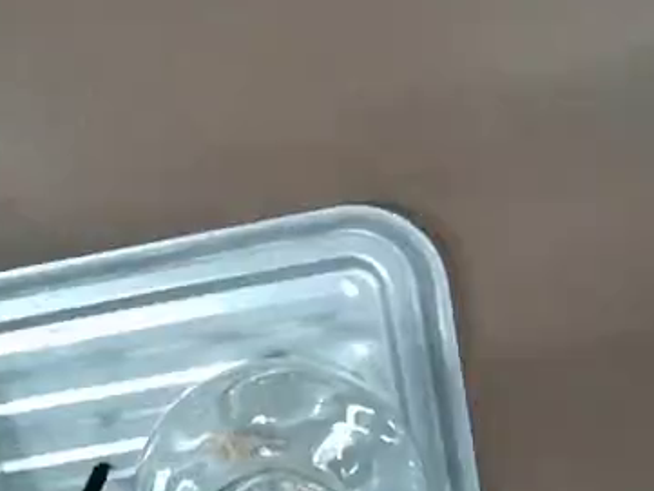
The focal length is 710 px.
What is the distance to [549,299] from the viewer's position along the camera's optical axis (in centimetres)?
22.1

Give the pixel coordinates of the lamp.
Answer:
(279,466)

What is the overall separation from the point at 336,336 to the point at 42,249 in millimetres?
95

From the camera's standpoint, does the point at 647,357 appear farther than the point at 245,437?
Yes

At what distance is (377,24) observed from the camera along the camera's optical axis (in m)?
0.209

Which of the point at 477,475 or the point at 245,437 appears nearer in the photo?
the point at 245,437

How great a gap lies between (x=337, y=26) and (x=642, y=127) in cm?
9.4

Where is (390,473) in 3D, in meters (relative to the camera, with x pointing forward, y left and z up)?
(0.213, -0.020, -0.071)

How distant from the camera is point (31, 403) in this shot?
0.221m

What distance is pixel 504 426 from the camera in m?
0.226

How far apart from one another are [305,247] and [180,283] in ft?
0.132

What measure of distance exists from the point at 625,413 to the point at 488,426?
4.5 centimetres

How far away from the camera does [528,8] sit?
0.209 m

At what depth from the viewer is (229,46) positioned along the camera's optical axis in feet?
0.688

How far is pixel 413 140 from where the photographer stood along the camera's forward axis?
21.4 centimetres

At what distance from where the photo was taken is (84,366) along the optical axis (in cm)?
22.0

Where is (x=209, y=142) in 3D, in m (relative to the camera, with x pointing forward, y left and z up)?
(0.213, 0.035, 0.030)
